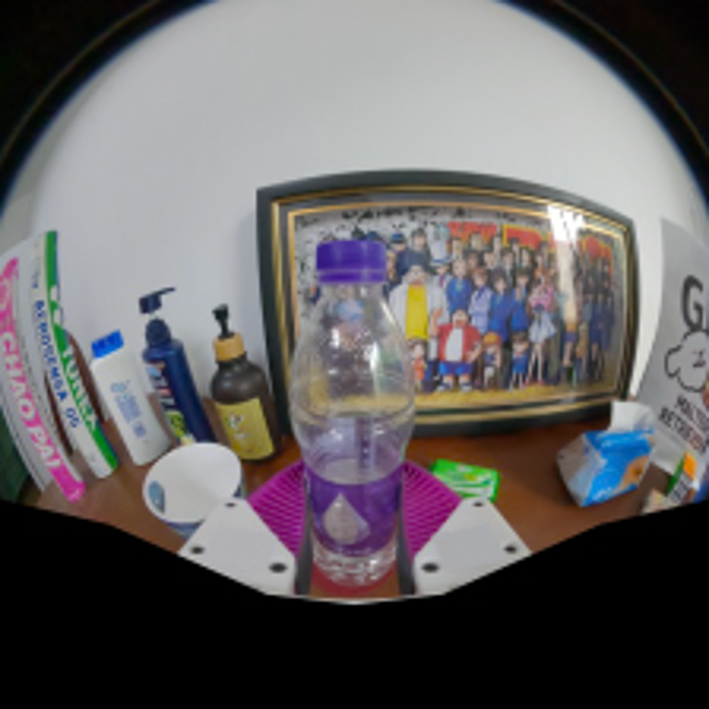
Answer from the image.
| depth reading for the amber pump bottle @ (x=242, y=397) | 291mm |
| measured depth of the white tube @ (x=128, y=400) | 278mm |
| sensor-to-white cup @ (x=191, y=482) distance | 202mm |
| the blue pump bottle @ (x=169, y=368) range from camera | 276mm |
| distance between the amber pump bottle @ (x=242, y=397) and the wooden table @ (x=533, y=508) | 354mm |
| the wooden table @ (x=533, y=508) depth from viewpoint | 221mm |
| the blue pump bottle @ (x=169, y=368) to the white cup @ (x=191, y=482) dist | 144mm |
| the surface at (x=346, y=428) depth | 89mm |
